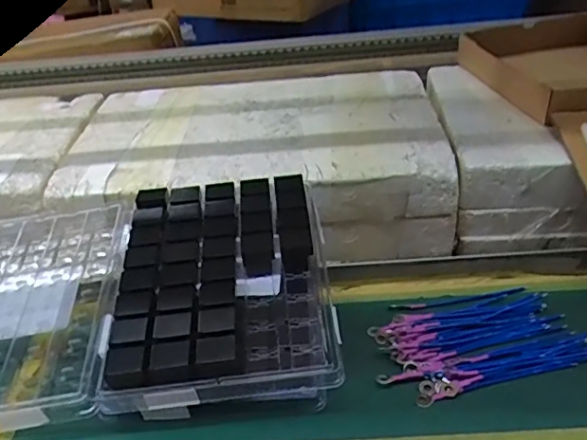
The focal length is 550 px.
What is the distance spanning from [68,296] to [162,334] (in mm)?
126

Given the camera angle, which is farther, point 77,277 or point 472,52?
point 472,52

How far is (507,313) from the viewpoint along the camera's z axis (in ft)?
1.556

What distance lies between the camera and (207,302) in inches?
16.20

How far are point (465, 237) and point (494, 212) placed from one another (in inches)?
1.75

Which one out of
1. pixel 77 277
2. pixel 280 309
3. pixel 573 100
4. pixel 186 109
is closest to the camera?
pixel 280 309

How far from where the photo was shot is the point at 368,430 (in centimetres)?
38.4

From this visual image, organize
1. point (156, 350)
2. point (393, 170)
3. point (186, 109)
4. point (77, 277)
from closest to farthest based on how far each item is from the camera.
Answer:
point (156, 350), point (77, 277), point (393, 170), point (186, 109)

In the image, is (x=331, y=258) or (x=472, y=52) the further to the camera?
(x=472, y=52)

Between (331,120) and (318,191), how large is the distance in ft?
0.449

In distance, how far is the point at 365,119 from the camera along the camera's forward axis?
0.666 metres

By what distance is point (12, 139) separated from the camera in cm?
71.3

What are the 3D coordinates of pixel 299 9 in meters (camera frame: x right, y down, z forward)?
(0.015, -0.572, 1.490)

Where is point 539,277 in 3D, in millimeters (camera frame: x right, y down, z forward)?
(229, 54, 514)

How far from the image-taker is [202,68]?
1.231m

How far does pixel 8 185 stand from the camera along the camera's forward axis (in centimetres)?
62.6

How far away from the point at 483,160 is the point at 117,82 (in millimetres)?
907

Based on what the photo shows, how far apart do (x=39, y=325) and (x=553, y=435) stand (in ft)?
1.290

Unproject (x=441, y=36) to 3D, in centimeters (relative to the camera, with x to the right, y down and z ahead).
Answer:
(32.0, -39.8, 119.1)

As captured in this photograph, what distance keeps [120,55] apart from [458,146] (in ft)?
2.990

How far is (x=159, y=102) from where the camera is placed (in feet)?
2.559

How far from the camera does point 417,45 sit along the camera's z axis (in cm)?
118.0

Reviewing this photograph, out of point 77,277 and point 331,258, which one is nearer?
point 77,277
